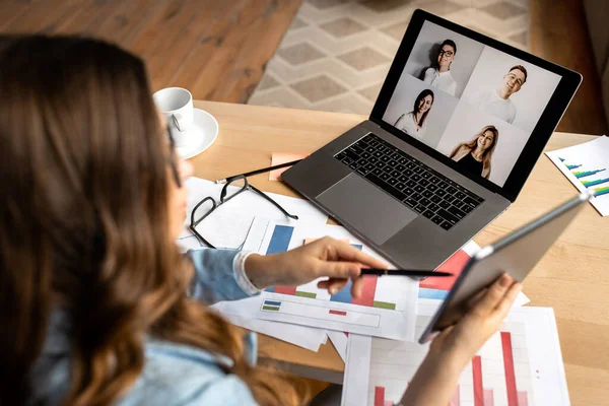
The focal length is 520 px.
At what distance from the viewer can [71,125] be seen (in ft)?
1.49

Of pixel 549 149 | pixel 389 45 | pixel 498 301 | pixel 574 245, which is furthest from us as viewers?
pixel 389 45

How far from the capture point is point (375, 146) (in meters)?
1.04

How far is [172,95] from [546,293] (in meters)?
0.79

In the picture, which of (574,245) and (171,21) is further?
(171,21)

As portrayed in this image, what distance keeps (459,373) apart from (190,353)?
35cm

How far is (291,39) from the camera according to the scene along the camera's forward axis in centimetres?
259

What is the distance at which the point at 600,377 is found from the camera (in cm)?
71

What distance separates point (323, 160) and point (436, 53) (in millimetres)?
291

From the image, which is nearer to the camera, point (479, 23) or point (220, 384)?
point (220, 384)

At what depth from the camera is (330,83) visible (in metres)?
2.34

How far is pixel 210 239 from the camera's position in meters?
0.92

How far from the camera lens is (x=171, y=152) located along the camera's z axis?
2.03 ft

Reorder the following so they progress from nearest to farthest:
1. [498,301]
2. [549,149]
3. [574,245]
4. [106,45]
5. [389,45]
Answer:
[106,45] → [498,301] → [574,245] → [549,149] → [389,45]

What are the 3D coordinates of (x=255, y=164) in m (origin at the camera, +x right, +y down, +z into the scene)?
(-0.10, -0.08, 1.05)

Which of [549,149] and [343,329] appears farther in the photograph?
[549,149]

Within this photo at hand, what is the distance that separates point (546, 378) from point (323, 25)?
227cm

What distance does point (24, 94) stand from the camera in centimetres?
44

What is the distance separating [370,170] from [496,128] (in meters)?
0.24

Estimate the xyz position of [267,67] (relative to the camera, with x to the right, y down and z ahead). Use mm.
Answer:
(-173, -633, 2439)

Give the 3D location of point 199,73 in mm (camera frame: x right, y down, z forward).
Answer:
(-492, -606, 2445)

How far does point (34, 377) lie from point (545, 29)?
8.89 feet

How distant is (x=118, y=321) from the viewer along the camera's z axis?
51 cm
